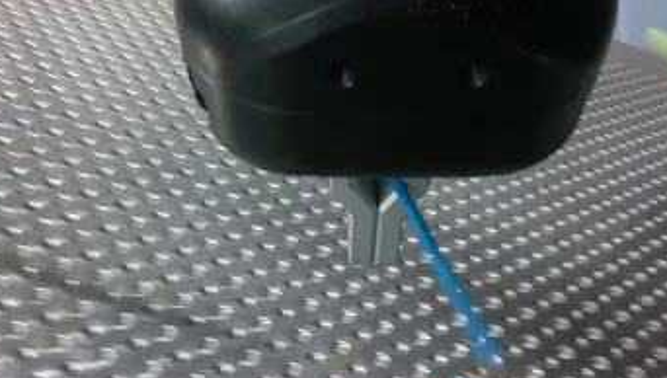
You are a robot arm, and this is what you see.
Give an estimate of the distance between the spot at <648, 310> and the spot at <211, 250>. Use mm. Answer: 263 millimeters
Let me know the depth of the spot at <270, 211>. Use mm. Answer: 349 millimeters
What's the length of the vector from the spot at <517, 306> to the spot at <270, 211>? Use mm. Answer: 153 millimeters
